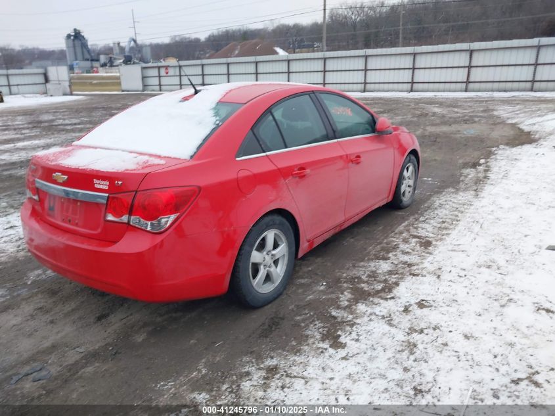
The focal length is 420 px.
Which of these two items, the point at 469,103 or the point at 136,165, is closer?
the point at 136,165

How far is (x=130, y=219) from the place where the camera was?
2.51m

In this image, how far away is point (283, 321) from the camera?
118 inches

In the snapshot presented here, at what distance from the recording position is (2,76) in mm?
37250

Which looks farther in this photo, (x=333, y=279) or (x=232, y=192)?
(x=333, y=279)

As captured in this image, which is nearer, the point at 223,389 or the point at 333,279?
the point at 223,389

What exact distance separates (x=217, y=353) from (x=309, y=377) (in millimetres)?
626

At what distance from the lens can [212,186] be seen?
265 centimetres

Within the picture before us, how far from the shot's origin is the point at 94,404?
2295 millimetres

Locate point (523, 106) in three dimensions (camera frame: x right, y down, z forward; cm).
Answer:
(874, -360, 1495)

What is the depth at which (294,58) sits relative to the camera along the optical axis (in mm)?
30750

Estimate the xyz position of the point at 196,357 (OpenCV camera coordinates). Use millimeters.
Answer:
(-509, 944, 2650)

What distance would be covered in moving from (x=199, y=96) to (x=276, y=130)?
805 mm

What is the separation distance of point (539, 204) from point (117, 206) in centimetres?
483

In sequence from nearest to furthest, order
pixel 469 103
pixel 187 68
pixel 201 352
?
pixel 201 352 → pixel 469 103 → pixel 187 68

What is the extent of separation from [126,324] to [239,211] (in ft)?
3.92

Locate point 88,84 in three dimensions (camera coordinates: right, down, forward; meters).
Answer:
(-19.52, -12.74, 43.38)

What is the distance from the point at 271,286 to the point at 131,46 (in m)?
68.2

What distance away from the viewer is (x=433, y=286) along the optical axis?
11.0 feet

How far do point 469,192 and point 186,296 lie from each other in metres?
4.64

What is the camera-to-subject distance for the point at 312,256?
4090 mm

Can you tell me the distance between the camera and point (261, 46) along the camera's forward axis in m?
64.6

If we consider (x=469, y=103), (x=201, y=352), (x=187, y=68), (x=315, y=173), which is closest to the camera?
(x=201, y=352)
